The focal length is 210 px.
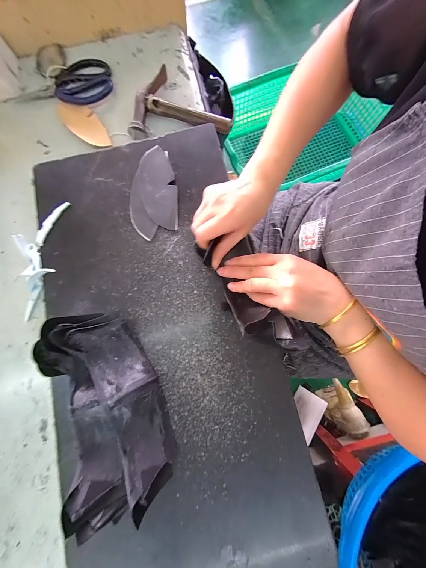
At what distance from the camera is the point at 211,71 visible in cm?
46.3

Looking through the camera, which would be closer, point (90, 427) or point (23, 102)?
point (90, 427)

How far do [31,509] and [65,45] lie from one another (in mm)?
789

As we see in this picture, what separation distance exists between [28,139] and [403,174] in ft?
1.85

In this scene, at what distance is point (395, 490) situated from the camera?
44.4 cm

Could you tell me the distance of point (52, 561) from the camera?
267 millimetres

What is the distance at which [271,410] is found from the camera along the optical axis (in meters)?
0.26

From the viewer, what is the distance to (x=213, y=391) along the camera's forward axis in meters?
0.27

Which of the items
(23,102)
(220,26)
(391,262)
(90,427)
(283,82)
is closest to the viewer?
(391,262)

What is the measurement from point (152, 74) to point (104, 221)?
1.095 feet

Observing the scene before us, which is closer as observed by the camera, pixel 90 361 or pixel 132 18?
pixel 90 361

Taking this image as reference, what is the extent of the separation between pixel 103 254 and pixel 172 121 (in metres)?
0.27

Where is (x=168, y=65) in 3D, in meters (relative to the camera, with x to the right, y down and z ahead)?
(-0.086, -0.421, 0.409)

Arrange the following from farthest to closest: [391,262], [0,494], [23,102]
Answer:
[23,102] → [0,494] → [391,262]

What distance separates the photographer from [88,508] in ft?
0.68

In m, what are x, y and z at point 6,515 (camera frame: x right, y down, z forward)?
(-0.267, 0.299, 0.274)

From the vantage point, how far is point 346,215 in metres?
0.22

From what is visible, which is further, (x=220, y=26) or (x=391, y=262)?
(x=220, y=26)

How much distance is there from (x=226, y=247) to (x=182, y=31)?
19.45 inches

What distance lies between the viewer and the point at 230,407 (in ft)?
0.87

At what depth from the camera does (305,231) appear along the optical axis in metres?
0.35

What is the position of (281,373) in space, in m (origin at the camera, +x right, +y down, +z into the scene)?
(0.086, 0.112, 0.266)

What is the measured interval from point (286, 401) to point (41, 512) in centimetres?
35.0
